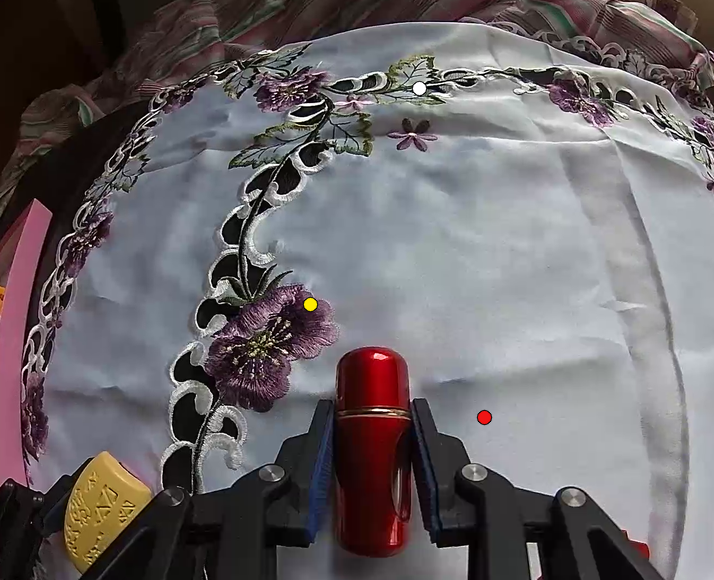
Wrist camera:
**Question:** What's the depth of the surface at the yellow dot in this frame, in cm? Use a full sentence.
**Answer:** From the look of it, the surface at the yellow dot is 14.6 centimetres from the camera.

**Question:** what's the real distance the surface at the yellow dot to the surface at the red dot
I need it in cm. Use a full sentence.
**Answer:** A straight line from the surface at the yellow dot to the surface at the red dot would be 8.7 centimetres long.

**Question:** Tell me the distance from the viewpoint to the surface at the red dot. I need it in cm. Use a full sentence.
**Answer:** The surface at the red dot lies at roughly 11.3 centimetres from the camera.

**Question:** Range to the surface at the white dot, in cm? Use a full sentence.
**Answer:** The surface at the white dot appears at a camera distance of 21.4 centimetres.

